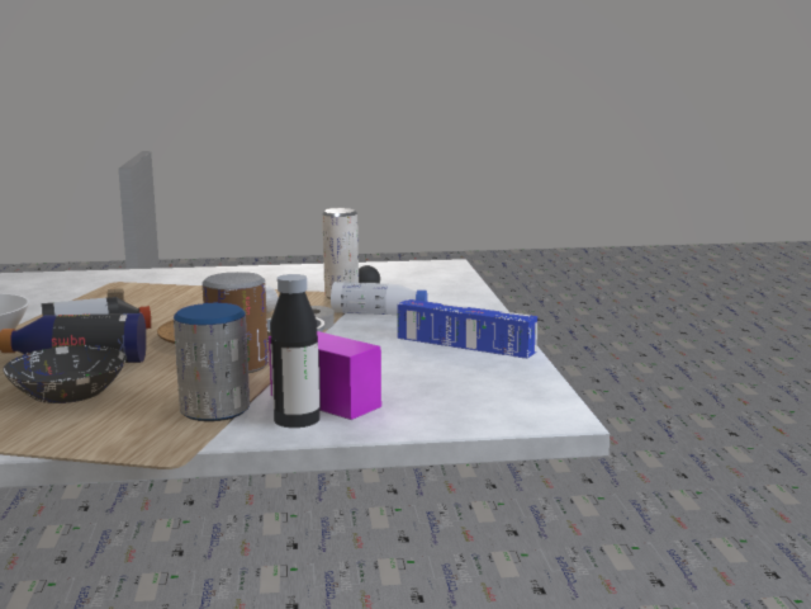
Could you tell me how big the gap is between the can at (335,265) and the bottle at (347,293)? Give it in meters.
0.04
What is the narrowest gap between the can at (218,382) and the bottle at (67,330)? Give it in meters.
0.15
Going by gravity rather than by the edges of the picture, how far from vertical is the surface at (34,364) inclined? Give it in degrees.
36
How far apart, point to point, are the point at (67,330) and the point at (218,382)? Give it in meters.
0.28
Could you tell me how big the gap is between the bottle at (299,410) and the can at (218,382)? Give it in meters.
0.03
